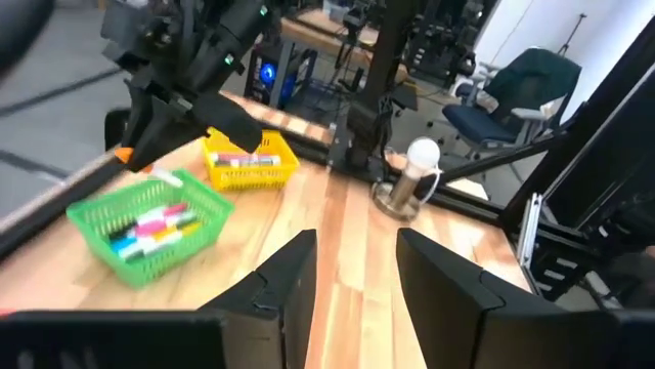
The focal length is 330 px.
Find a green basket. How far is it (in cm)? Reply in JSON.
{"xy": [100, 214], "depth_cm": 39.0}
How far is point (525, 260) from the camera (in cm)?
65.4
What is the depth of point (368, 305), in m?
0.456
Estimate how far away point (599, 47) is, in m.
3.454
